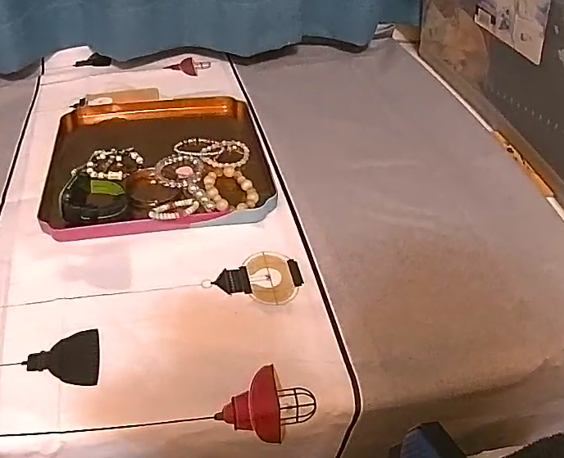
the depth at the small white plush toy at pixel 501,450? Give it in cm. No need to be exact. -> Not visible.
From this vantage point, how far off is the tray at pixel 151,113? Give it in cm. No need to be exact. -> 68 centimeters.
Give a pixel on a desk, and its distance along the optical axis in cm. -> 421,236, 53 centimeters
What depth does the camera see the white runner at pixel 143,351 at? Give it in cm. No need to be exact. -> 40 centimeters.
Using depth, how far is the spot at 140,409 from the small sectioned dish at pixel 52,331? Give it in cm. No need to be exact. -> Not found.
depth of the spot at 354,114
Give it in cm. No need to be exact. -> 72 centimeters.
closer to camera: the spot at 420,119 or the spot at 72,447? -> The spot at 72,447.
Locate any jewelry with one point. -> 184,183
